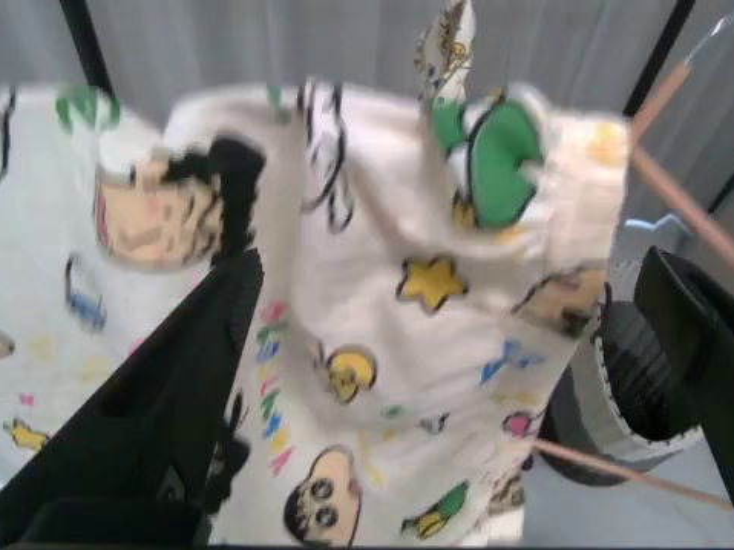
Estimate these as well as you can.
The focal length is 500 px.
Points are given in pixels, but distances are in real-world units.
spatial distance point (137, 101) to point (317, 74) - 40 cm
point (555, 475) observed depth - 122 cm
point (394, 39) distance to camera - 114 cm
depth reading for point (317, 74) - 118 cm
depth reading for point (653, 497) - 120 cm
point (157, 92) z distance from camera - 114 cm
